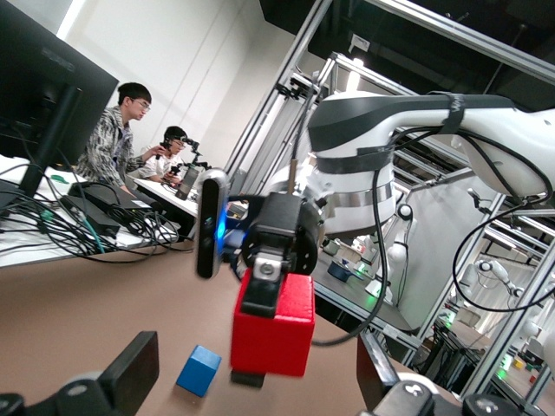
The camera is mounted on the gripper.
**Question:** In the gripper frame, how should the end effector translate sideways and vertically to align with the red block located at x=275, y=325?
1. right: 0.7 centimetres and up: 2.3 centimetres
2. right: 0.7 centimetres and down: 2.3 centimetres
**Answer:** 2

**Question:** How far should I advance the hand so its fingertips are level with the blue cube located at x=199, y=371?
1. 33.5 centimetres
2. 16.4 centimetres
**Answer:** 1

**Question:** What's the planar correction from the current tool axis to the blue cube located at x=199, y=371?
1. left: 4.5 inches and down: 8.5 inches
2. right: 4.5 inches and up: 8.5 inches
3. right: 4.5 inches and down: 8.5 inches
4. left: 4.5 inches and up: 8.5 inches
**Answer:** 1

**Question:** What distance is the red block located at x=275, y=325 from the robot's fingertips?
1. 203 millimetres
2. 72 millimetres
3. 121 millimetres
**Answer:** 2

